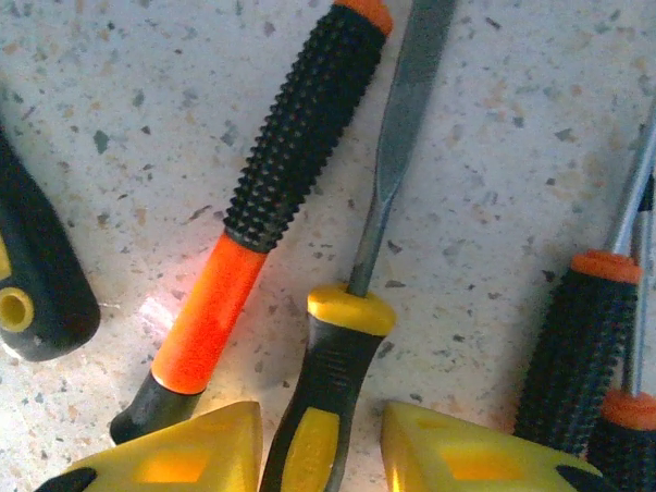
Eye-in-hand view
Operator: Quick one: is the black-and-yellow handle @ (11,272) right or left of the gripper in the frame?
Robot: left
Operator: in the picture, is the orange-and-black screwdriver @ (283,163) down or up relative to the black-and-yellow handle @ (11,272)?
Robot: up
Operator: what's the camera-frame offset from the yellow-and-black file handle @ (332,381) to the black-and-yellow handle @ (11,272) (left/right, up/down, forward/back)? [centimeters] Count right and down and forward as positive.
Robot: -5.8, -2.1, -0.6
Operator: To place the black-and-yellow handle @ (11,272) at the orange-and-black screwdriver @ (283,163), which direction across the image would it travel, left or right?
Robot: right
